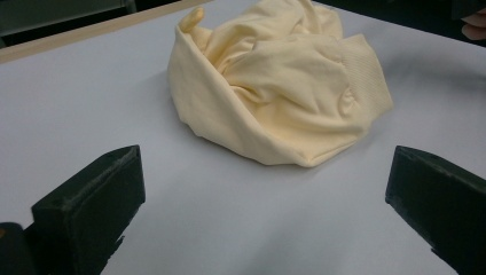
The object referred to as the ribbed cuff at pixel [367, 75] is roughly 0.075 m long.
